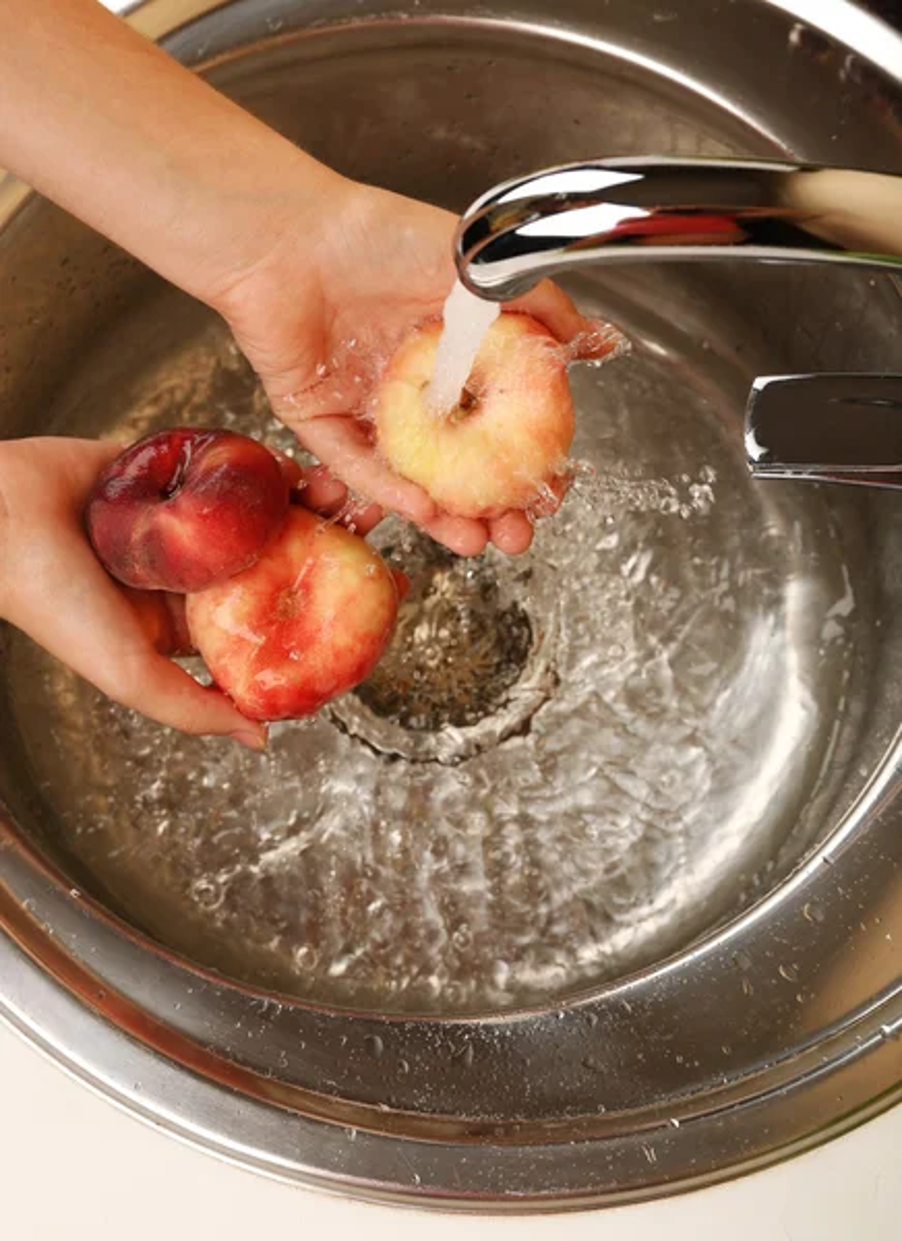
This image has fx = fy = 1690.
Check whether the width of the drain strainer is under 4 cm. Answer yes or no.
No

Would a 14 cm slot accommodate the peach at (296, 621) widthwise? Answer yes or no.
Yes

When you look at this picture and think about how far things are from the camera, which would you say is nearer, the drain strainer or the peach at (296, 621)? Answer in a sentence.
The peach is nearer the lens.

how far is the peach at (296, 621) from the drain strainer at (456, 658) in real life
Measure in centimetres. Tell me briefly.
Somewhere around 10.5 cm.

